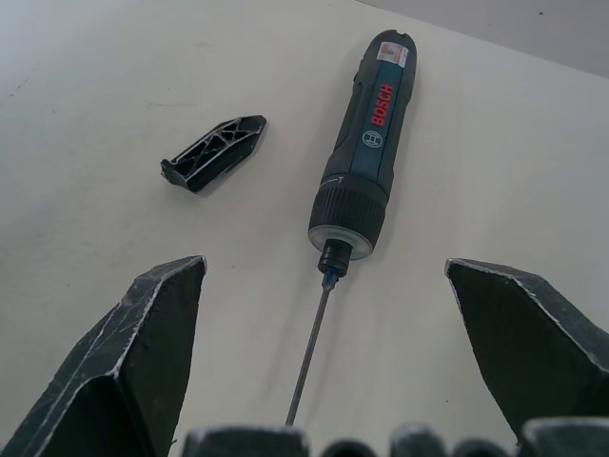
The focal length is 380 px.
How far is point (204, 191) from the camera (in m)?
0.220
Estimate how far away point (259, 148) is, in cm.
23.3
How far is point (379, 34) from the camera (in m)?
0.261
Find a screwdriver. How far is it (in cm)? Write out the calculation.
Location: (347, 214)
Endpoints: (310, 218), (377, 239)
Apparent span = sqrt((377 - 310)^2 + (239 - 218)^2) = 70 px
Physical span ≈ 3.6 cm
Distance = focal length * physical span / apparent span = 380 * 3.6 / 70 = 19.5 cm
